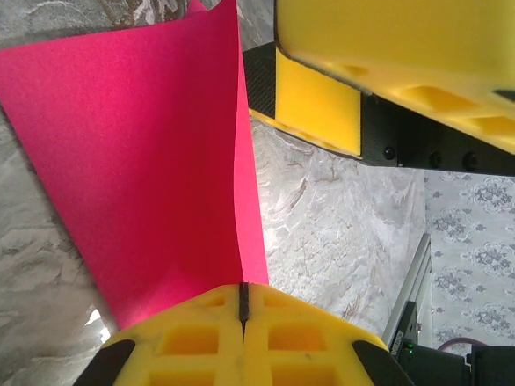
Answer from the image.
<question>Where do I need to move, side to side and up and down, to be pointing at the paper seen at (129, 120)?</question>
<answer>1.2 inches to the left / 1.7 inches up</answer>
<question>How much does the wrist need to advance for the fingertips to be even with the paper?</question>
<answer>Roughly 0.9 inches</answer>
